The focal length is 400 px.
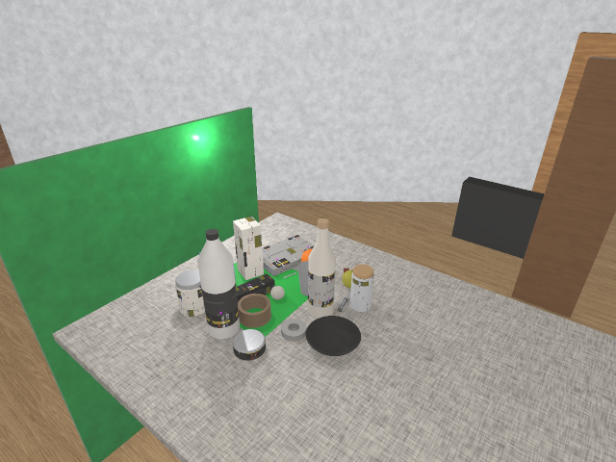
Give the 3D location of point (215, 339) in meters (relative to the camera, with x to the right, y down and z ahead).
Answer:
(-0.253, 0.295, 1.098)

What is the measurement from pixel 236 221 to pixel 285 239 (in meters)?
0.32

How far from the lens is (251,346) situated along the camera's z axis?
1.03m

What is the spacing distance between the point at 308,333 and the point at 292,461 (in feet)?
1.10

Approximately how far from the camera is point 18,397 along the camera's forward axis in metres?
1.81

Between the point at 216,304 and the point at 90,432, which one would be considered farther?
the point at 90,432

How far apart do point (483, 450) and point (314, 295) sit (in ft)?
1.76

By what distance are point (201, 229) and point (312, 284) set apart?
0.67 m

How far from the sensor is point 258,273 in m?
1.35

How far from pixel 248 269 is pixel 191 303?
23.5 cm

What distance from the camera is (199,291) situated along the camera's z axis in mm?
1140

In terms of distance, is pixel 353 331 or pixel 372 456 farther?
pixel 353 331

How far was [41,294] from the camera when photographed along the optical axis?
118.4cm

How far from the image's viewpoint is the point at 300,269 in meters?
1.26

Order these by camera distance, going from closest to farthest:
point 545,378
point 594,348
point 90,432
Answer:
point 545,378 < point 594,348 < point 90,432

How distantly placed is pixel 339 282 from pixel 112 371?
69.6 cm

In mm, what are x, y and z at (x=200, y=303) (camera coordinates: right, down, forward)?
(-309, 209, 1159)

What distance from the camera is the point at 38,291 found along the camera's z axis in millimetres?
1175

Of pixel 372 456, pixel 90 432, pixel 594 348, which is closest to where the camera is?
pixel 372 456

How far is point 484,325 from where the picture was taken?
1.15 m

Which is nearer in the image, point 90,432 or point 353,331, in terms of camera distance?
point 353,331

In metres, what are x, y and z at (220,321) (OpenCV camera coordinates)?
(-0.231, 0.241, 1.068)

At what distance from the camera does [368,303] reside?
1182mm
